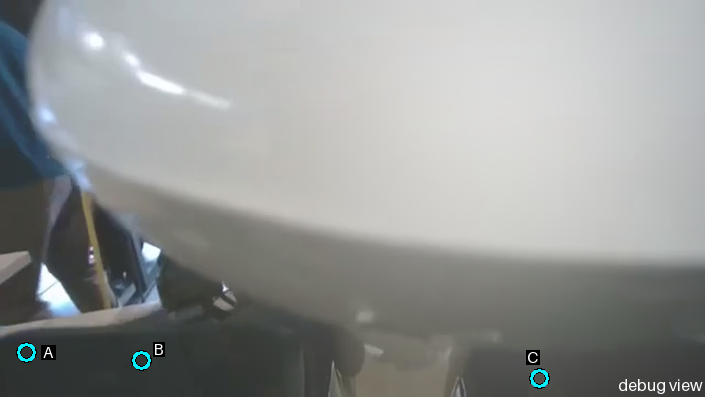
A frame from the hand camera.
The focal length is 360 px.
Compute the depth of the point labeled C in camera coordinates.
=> 5.4 cm.
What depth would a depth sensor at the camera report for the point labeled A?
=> 3.7 cm.
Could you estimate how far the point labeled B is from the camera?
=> 3.7 cm.
